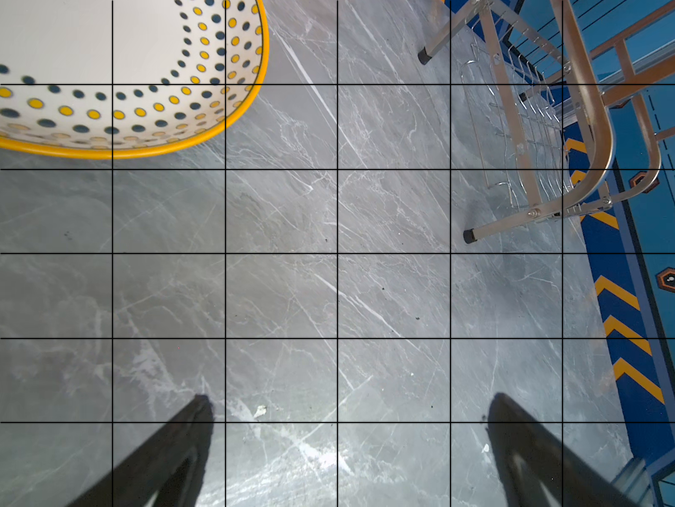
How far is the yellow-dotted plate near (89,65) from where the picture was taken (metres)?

0.164

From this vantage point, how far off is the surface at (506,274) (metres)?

0.379

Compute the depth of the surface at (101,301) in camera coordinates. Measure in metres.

0.152

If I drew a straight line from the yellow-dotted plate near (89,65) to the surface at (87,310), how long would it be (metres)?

0.125

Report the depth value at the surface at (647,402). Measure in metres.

0.534

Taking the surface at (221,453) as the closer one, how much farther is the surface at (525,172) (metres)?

0.118

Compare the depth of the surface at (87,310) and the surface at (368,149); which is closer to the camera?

surface at (87,310)

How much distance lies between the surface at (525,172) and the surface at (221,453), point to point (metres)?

0.343

